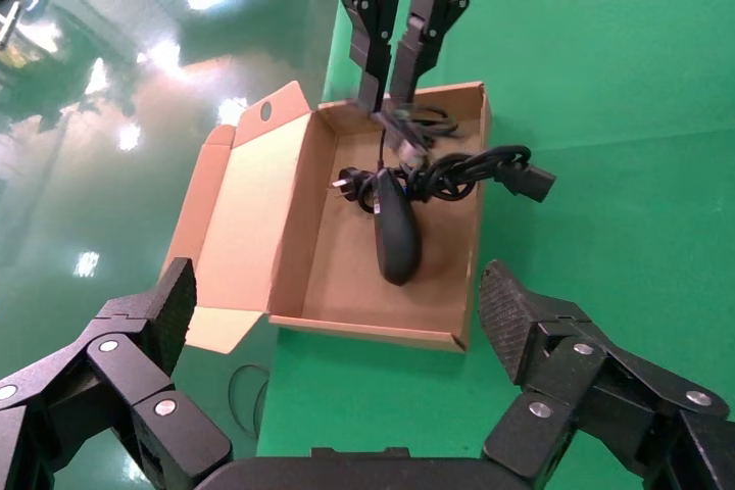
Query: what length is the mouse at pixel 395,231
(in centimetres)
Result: approximately 9.4 centimetres
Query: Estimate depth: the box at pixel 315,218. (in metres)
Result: approximately 0.477 metres
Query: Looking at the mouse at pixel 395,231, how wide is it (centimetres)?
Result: approximately 3.6 centimetres
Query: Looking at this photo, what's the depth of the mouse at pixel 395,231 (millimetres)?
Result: approximately 370 millimetres
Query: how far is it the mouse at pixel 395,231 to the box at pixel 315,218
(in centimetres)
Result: approximately 12.6 centimetres
